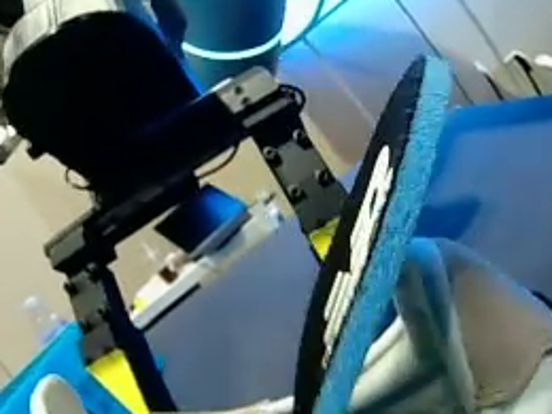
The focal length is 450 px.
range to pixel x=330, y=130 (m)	2.2
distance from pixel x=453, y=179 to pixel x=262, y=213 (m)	1.2
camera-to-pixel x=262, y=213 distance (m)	1.7
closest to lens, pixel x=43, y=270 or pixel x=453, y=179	pixel x=453, y=179
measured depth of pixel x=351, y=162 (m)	2.2
